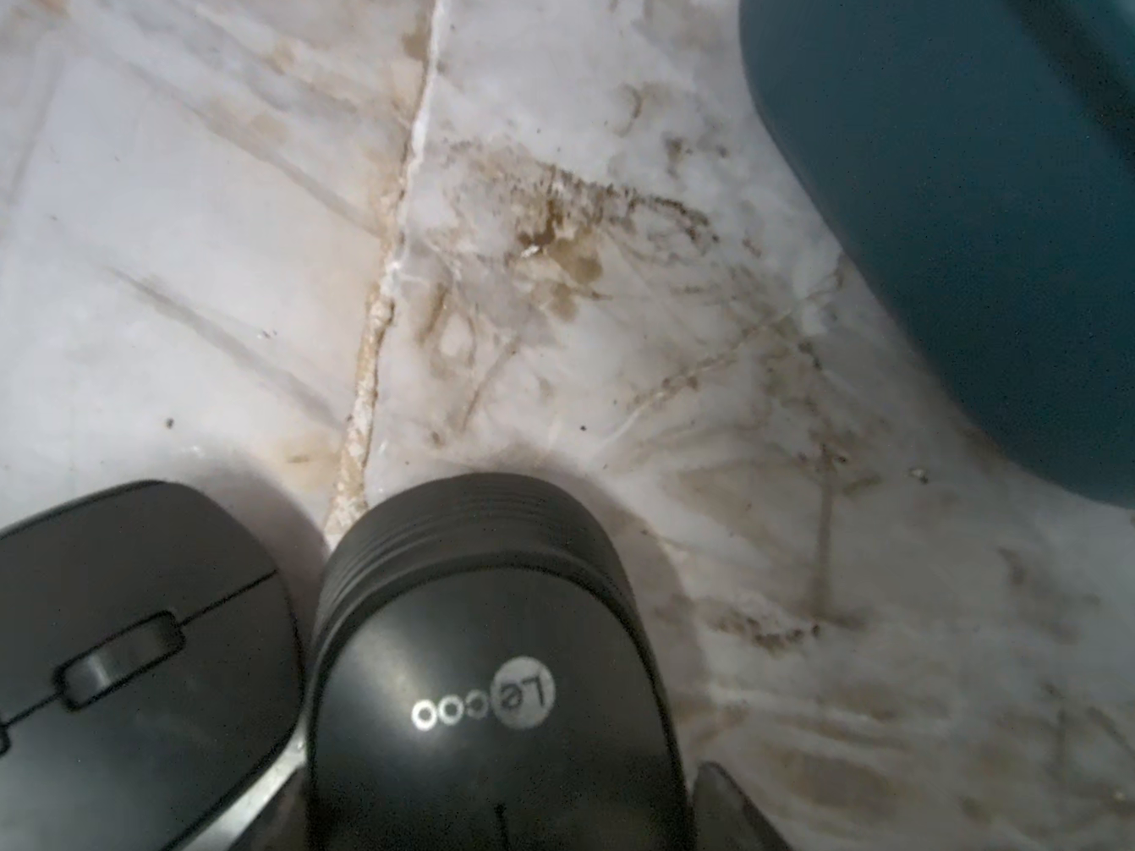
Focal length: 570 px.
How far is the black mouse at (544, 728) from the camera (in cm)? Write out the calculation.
Real span ≈ 5.5 cm
Opposite edges: (308, 731), (672, 727)
Span in pixels = √((672 − 308)² + (731 − 727)²) = 364 px
Depth = focal length × real span ÷ span in pixels = 570 × 5.5 ÷ 364 = 8.6 cm
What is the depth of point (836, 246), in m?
0.123
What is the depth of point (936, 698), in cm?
11.2
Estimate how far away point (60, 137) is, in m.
0.123
